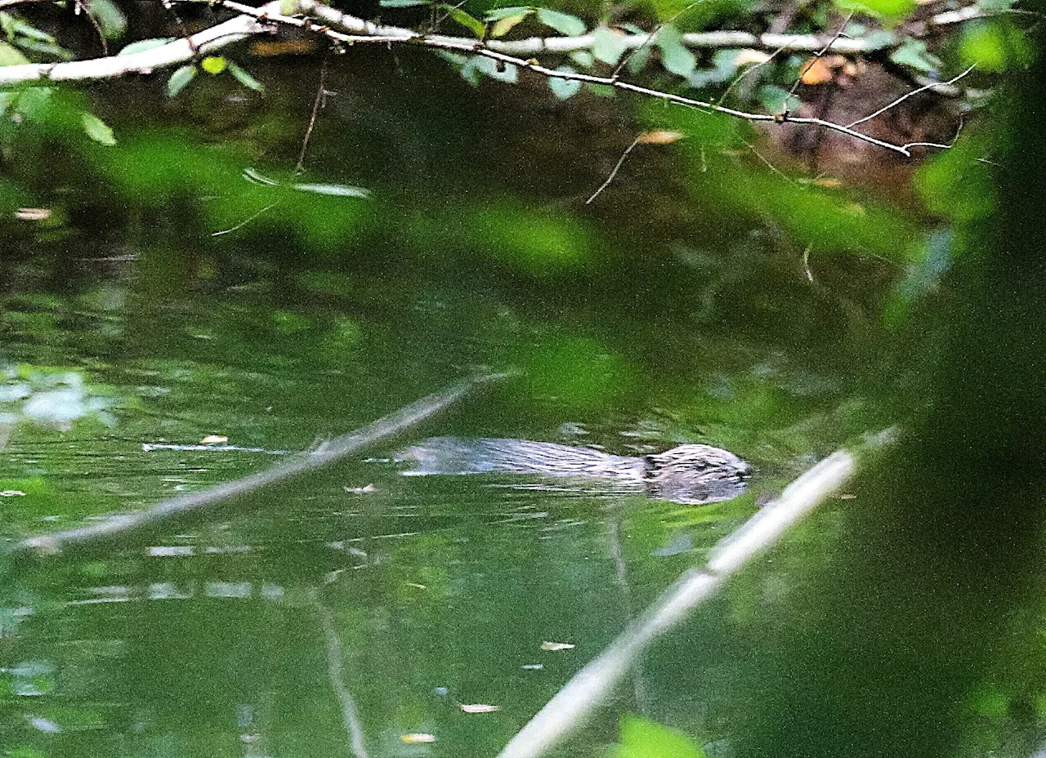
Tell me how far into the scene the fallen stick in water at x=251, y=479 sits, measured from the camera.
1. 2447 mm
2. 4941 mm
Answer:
1.
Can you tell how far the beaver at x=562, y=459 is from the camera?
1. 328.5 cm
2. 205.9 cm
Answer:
1.
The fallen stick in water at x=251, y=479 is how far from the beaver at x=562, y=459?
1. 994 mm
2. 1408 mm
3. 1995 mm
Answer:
1.
